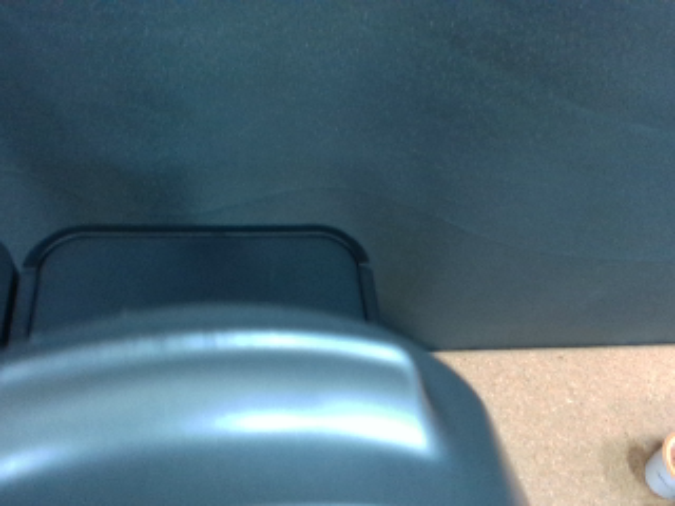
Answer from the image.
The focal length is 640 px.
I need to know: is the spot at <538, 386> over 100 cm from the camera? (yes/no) No.
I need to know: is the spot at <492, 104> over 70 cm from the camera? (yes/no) No.
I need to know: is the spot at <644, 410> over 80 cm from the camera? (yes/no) No.
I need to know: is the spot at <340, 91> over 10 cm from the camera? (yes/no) Yes.
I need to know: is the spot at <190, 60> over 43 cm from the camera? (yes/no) No.
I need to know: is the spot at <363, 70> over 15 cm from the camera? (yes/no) Yes.
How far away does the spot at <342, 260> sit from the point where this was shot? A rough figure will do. Approx. 24 cm.
